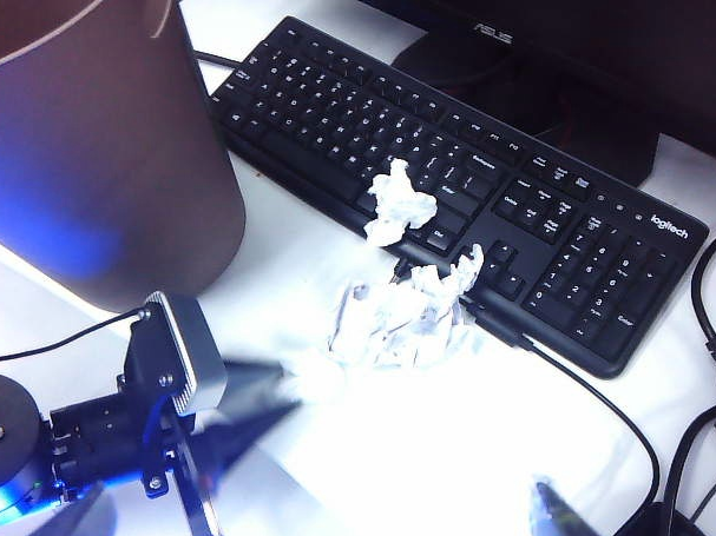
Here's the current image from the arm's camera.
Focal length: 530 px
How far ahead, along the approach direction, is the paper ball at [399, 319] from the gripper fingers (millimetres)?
286
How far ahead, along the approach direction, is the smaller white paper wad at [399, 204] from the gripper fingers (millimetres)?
330
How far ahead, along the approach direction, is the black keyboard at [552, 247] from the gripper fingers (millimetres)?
319
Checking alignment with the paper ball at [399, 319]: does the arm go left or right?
right
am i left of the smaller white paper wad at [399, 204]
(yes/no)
Yes.
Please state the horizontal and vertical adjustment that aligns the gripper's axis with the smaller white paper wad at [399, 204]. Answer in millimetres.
right 25, down 87
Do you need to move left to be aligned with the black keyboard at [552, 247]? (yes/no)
No.
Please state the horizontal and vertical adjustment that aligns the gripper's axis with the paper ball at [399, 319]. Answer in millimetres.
right 26, down 168
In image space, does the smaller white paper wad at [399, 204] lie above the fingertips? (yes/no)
Yes.
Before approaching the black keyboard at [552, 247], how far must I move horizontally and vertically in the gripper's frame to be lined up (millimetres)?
right 147, down 119
